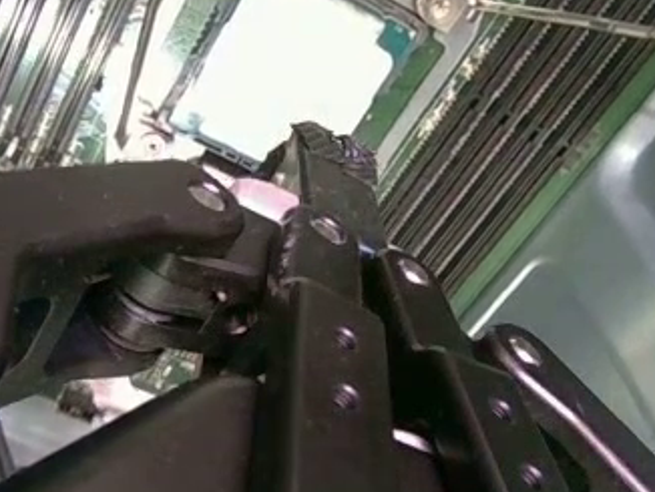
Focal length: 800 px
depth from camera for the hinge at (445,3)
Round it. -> 20 cm.
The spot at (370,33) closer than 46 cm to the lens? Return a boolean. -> True
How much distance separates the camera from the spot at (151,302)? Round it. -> 10 cm.
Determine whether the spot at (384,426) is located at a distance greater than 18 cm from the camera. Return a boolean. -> False
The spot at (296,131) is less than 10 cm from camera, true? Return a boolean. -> False
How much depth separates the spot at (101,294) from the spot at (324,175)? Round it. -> 4 cm.
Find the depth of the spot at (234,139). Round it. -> 21 cm.
